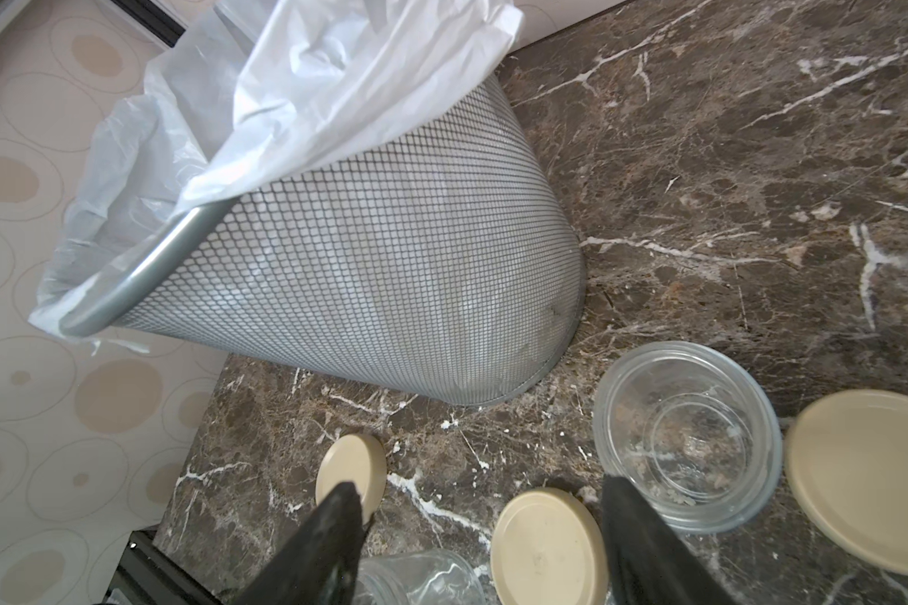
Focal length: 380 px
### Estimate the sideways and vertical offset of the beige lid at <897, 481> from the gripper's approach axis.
Aligning the claw with the beige lid at <897, 481> in the gripper frame takes 8 inches to the right and 3 inches down.

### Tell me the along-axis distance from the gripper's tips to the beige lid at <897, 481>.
Along where the gripper points, the separation between its tips and the beige lid at <897, 481> is 3 inches.

